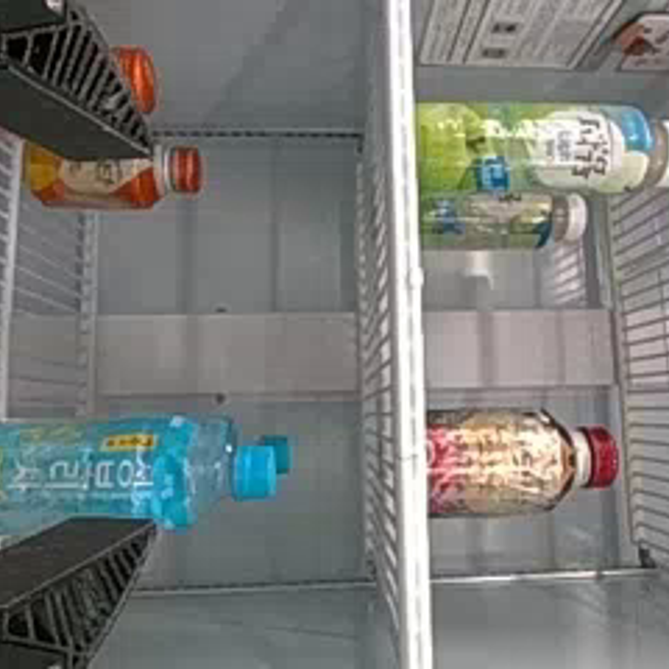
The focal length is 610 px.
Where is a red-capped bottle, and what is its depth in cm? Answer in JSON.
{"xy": [500, 464], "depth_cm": 35.1}
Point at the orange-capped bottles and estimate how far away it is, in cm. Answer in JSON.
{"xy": [98, 182], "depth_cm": 46.9}
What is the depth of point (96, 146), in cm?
16.7
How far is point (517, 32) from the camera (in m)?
0.479
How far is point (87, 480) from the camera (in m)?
0.320
